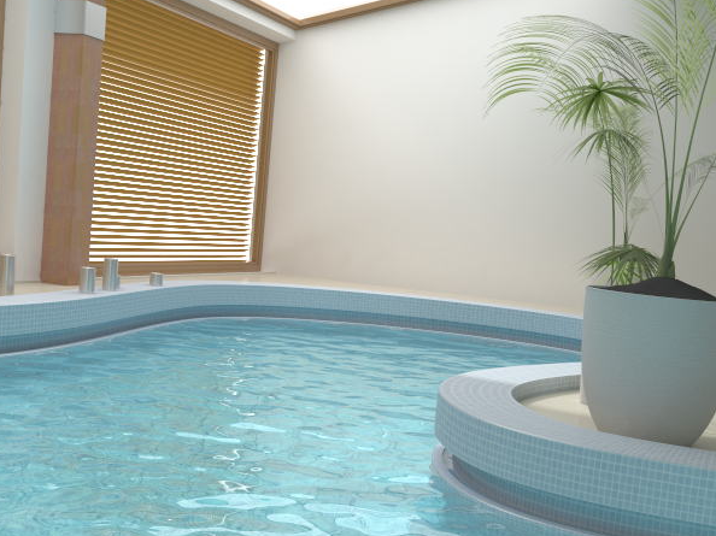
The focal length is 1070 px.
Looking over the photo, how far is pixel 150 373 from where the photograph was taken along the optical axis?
678cm

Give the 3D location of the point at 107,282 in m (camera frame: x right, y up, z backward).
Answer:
(-1.99, -0.12, -8.58)

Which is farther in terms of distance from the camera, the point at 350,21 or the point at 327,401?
the point at 350,21

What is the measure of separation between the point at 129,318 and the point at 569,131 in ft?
20.7

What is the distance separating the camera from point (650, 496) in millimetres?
3811

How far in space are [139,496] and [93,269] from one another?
4470 mm

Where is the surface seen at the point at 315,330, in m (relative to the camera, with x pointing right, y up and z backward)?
(-0.41, -0.60, -10.15)

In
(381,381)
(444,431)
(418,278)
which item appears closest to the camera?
(444,431)

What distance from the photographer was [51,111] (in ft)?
31.6

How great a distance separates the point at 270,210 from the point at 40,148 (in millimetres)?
5085

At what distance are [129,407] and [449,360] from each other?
12.2 feet

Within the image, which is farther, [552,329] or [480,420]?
[552,329]

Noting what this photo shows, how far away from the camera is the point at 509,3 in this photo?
13.2m

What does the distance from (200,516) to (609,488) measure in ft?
4.90

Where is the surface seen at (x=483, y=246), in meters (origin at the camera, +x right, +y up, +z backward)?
(1.57, 0.27, -13.33)

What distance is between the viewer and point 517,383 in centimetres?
543

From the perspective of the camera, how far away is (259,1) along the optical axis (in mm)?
12918

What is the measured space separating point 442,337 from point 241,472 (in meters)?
6.25

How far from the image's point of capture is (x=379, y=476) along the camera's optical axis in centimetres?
459

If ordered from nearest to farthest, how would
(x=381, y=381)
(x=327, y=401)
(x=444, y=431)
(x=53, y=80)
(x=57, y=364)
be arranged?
1. (x=444, y=431)
2. (x=327, y=401)
3. (x=57, y=364)
4. (x=381, y=381)
5. (x=53, y=80)

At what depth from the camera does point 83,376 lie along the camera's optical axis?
6467mm

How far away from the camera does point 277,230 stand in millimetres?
14327

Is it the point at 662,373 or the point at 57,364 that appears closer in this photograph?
the point at 662,373
